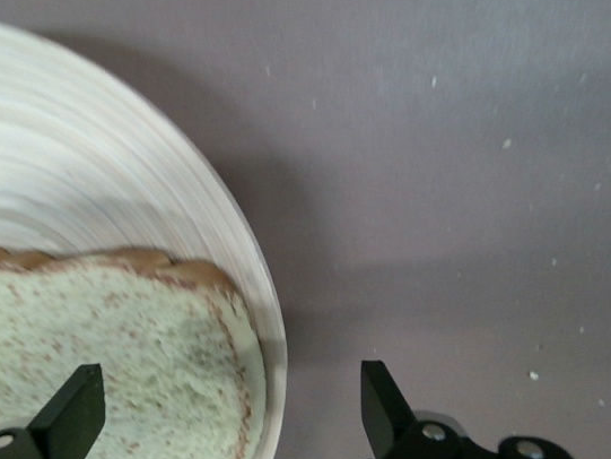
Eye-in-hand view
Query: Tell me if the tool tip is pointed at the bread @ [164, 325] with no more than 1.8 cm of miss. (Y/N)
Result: N
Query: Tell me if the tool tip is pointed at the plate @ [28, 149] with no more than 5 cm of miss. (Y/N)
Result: N
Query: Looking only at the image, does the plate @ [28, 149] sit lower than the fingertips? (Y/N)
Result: N
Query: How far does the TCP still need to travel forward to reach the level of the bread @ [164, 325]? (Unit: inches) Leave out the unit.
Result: 0.9
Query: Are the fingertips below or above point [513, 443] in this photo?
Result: above
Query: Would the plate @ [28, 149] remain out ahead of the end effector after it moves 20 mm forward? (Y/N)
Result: Y
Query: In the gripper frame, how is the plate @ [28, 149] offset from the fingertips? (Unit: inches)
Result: left by 3.7, up by 3.3, forward by 1.7
